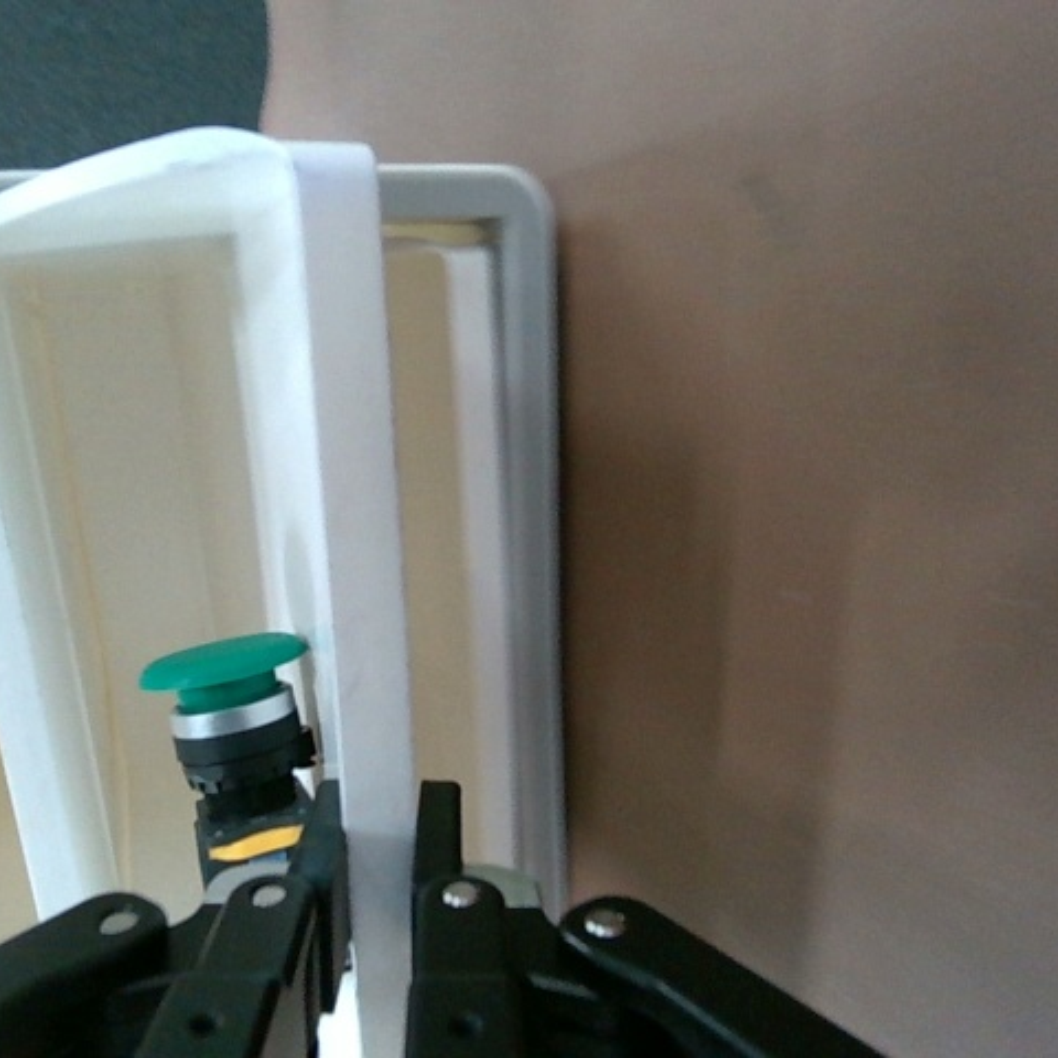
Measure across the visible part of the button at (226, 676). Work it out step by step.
Real size ≈ 1.4 cm
Opposite edges: (218, 642), (234, 706)
Size in the image = sqrt((234 - 218)^2 + (706 - 642)^2) = 66 px
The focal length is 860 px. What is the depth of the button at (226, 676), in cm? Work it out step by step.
Depth = focal length * real size / size in the image = 860 * 1.4 / 66 = 18.2 cm
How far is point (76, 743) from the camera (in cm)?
22.6
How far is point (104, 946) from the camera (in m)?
0.11
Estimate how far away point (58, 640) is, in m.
0.22
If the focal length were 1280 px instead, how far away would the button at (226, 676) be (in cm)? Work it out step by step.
Depth = focal length * real size / size in the image = 1280 * 1.4 / 66 = 27.2 cm
